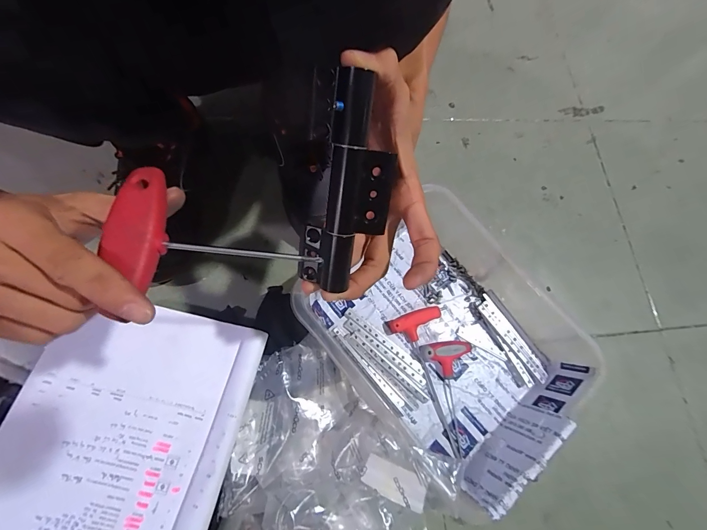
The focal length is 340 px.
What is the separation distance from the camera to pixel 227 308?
0.45 meters

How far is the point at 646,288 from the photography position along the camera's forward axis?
534 millimetres

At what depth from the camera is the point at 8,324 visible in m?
0.19

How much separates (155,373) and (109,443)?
2.80 inches

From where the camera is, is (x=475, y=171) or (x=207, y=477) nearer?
(x=207, y=477)

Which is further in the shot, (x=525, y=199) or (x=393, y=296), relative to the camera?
(x=525, y=199)

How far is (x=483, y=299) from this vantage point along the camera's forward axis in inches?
19.43

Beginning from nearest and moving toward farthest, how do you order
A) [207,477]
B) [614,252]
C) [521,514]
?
[207,477] → [521,514] → [614,252]

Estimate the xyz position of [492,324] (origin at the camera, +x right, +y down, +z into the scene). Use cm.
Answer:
(20.0, 8.6, 48.3)

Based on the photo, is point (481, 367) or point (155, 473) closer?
point (155, 473)

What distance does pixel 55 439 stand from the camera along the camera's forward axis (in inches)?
12.66

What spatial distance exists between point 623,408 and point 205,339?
54.9 cm

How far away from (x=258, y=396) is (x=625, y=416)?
0.48 m

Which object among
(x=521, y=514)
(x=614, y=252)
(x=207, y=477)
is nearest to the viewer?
(x=207, y=477)

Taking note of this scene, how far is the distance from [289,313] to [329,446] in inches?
6.67

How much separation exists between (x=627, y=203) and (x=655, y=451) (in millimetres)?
391

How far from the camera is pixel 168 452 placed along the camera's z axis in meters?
0.33

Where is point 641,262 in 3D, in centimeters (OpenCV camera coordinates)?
(46.9, -0.3, 54.7)

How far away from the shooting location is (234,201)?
508 mm

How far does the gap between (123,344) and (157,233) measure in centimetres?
21.9

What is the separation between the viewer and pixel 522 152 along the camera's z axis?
60.4 centimetres

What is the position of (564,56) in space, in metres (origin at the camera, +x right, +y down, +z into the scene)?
(0.429, -0.423, 0.682)

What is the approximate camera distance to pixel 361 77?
18.9 centimetres
